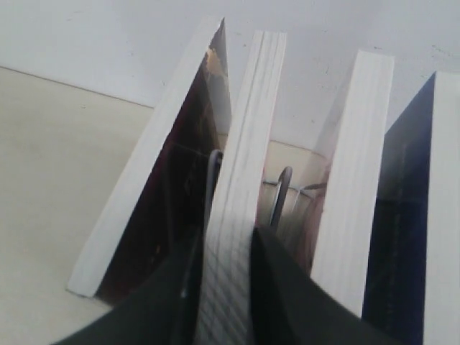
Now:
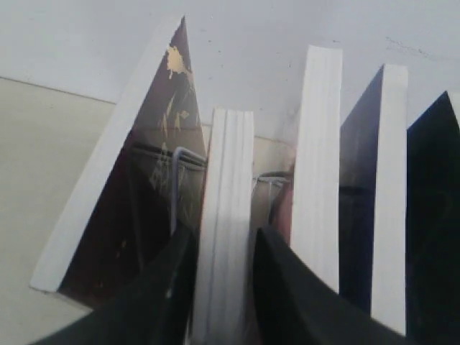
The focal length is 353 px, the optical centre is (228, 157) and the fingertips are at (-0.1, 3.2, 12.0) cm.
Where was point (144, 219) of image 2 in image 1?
[177, 225]
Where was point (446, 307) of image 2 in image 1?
out of view
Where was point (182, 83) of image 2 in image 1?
[218, 86]
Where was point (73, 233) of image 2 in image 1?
[111, 236]
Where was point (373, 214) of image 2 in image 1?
[425, 227]
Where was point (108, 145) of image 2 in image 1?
[146, 148]
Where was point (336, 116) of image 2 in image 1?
[381, 123]
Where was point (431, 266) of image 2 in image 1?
out of view
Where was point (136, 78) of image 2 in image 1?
[176, 80]
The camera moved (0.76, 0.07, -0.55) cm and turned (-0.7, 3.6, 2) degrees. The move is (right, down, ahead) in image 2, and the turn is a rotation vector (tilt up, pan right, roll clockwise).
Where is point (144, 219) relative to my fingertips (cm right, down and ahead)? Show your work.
In image 1: (177, 225)
Lens distortion: small
With the camera's turn undone = (177, 225) rotated by (0.7, -3.6, -2) degrees = (157, 223)
Shift in x = 157 − 144 = 13 px
Pixels from centre = 157 − 228 = -71 px
Depth = (focal length × move right − pixels from centre × move ahead) ÷ shift = (353 × 0.76 − (-71) × (-0.55)) ÷ 13 = (268.28 − 39.05) ÷ 13 = 229.23 ÷ 13 = 17.6 cm
Right of the camera = (x − centre x) × depth ÷ focal length = (144 − 228) × 17.6 ÷ 353 = -4.2 cm
Down from the camera = (y − centre y) × depth ÷ focal length = (219 − 157) × 17.6 ÷ 353 = 3.1 cm
Offset = (right, down, depth) − fingertips = (-4.2, 3.1, 17.6) − (-0.1, 3.2, 12.0) = (-4.1, -0.1, 5.6) cm
Between the fingers? no
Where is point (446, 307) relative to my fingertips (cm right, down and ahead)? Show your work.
In image 1: out of view, so can't triangulate
Estimated depth ≈ 14.6 cm
Right of the camera ≈ 8.9 cm
Down from the camera ≈ 6.1 cm
Offset = (right, down, depth) − fingertips = (8.9, 6.1, 14.6) − (-0.1, 3.2, 12.0) = (9.0, 2.9, 2.6) cm
Between the fingers? no
